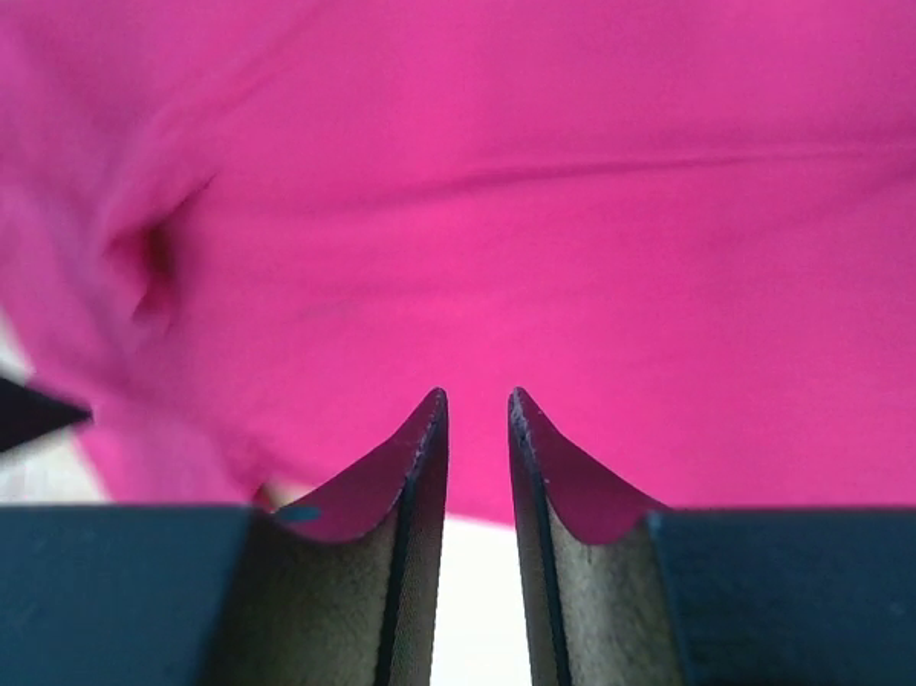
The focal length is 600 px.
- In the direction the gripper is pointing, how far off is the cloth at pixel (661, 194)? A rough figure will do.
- Around 12 centimeters forward.
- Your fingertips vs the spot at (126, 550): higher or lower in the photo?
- In the photo, the fingertips appear higher than the spot at (126, 550).
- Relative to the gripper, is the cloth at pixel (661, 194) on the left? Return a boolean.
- false
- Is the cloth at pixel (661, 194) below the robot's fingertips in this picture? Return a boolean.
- False.
